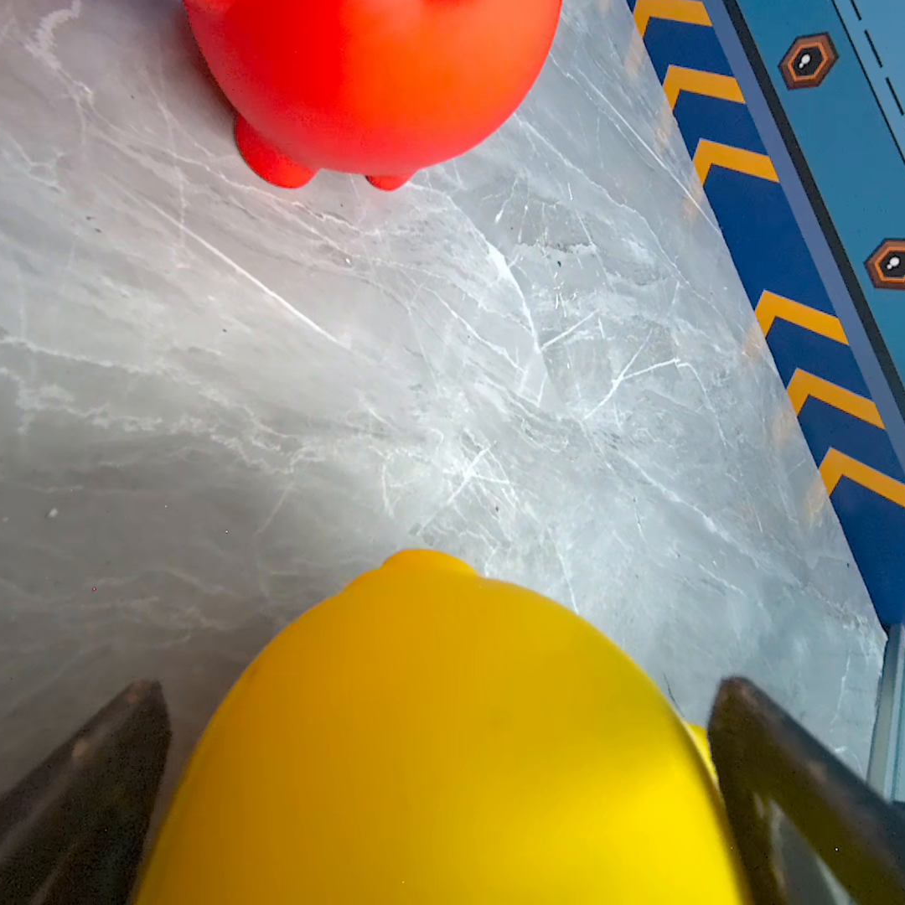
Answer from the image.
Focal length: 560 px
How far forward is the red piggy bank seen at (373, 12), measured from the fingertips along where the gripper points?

8 centimeters ahead.

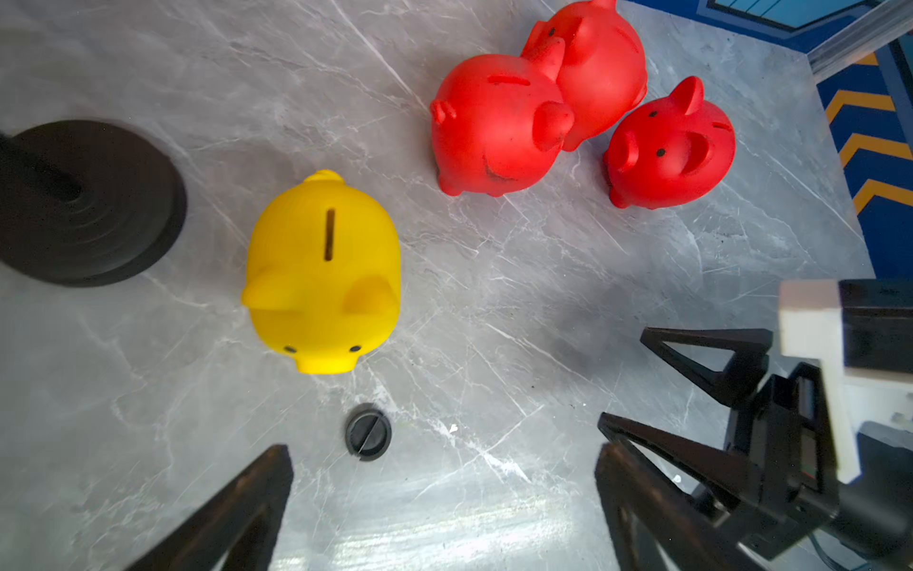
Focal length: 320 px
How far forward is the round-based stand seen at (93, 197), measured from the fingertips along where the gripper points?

16 centimeters ahead.

